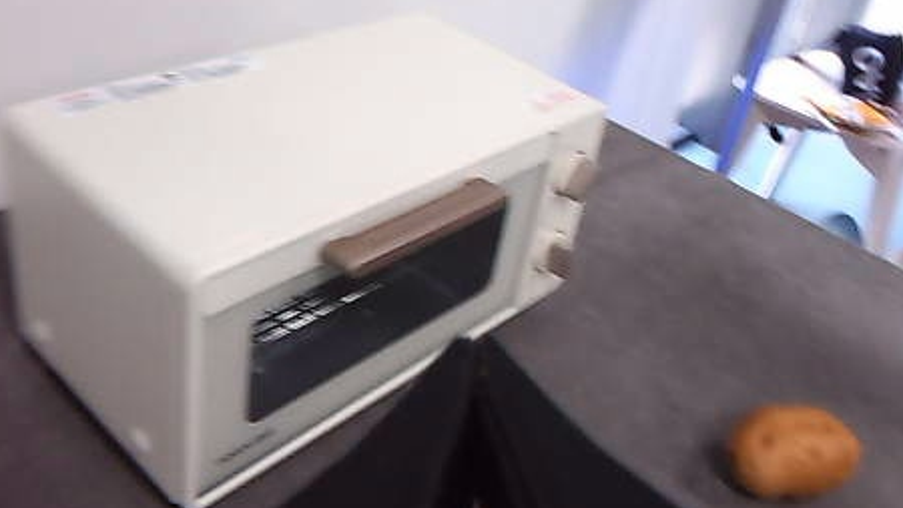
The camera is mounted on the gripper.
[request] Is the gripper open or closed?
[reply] It looks closed.
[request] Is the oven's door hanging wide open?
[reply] No, the oven's door is shut.
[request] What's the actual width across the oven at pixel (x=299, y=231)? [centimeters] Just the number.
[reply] 26.9
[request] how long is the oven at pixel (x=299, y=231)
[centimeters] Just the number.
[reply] 40.3
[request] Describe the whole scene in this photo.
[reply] A cream-coloured toaster oven with a brown handle and two brown knobs sits on a dark grey surface, and a brown potato-like object lies at the lower right. Black gripper fingers reach in from the bottom edge. The background is blurry, with a pale wall and a cluttered white chair or table at the upper right.
